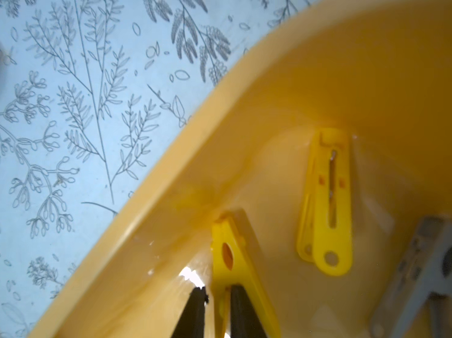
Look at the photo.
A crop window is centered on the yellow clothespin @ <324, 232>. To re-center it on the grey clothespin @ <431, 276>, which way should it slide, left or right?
Right.

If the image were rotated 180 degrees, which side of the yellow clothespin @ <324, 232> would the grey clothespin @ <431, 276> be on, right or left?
Left.

